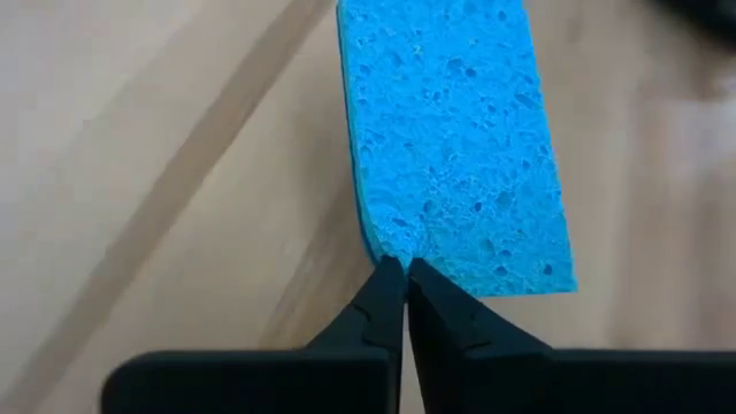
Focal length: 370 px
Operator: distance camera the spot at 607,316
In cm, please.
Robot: approximately 17.9 cm
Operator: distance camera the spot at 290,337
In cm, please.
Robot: approximately 13.9 cm
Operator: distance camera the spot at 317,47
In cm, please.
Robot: approximately 20.1 cm
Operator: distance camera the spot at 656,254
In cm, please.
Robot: approximately 20.2 cm
